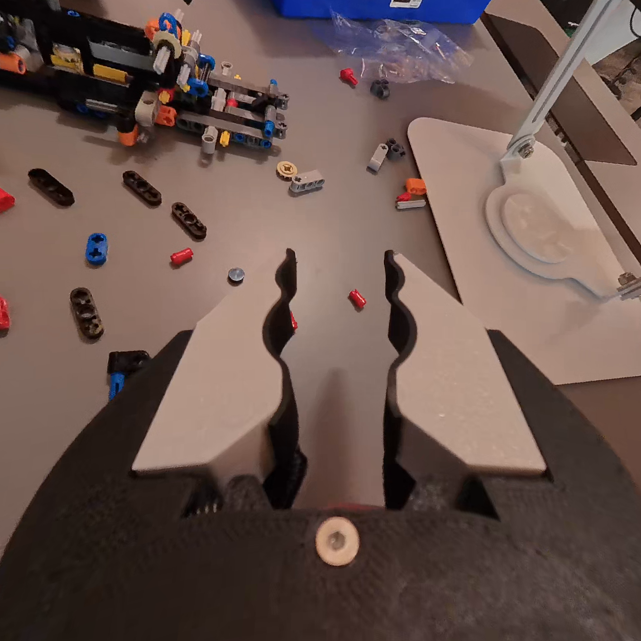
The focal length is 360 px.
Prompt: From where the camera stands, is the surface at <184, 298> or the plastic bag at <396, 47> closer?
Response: the surface at <184, 298>

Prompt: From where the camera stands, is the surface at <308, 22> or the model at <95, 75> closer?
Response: the model at <95, 75>

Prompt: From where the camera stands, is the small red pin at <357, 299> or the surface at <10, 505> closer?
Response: the surface at <10, 505>

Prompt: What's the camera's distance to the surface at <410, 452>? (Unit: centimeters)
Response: 7.4 centimeters

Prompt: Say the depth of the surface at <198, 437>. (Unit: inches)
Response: 2.8 inches

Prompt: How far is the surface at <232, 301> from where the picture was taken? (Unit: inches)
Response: 4.1 inches

